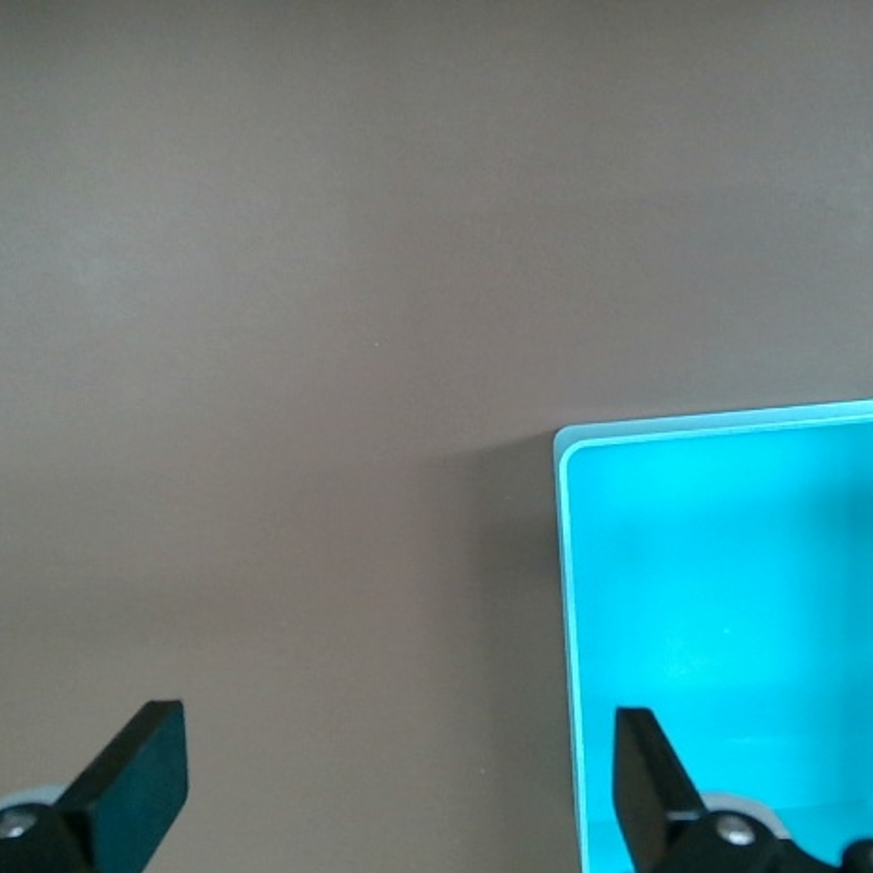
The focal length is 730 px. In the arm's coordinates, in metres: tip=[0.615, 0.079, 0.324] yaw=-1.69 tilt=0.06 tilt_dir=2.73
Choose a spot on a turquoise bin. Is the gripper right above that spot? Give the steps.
Turquoise bin: pixel (783, 575)
Where the gripper would land: (441, 461)
Offset right in the picture ~ 0.236 m
Offset up in the picture ~ -0.082 m
Picture right, in the arm's axes = (cos(yaw), sin(yaw)) = (cos(-1.69), sin(-1.69)) = (-0.119, -0.993)
Picture up, in the arm's axes = (-sin(yaw), cos(yaw)) = (0.993, -0.119)
Move = offset right * picture right + offset up * picture up = 0.236 * (-0.119, -0.993) + (-0.082) * (0.993, -0.119) = (-0.110, -0.225) m
Target = tip + move = (0.615, 0.079) + (-0.110, -0.225) = (0.505, -0.146) m
Length of the move = sqrt((-0.110)**2 + (-0.225)**2) = 0.250 m
Lined up (within 0.02 m)? 0.250 >= 0.02, so no
